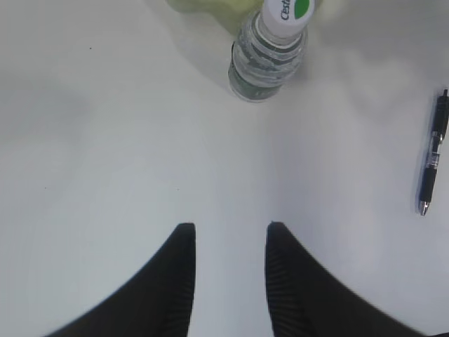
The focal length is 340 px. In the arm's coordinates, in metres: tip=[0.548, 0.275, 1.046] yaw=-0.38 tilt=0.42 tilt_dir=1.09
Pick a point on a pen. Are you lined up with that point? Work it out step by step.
Pen: pixel (433, 158)
Where the gripper would land: (215, 201)
Offset right in the image: about 0.249 m
Offset up in the image: about 0.052 m
Image right, in the arm's axes = (cos(yaw), sin(yaw)) = (cos(-0.38), sin(-0.38)) = (0.929, -0.371)
Image up, in the arm's axes = (-sin(yaw), cos(yaw)) = (0.371, 0.929)
Move = offset right * image right + offset up * image up = 0.249 * (0.929, -0.371) + 0.052 * (0.371, 0.929) = (0.251, -0.044) m
Goal = tip + move = (0.548, 0.275) + (0.251, -0.044) = (0.799, 0.231) m
Length of the move = sqrt(0.251^2 + (-0.044)^2) = 0.255 m
Lined up (within 0.02 m)? 0.255 >= 0.02, so no
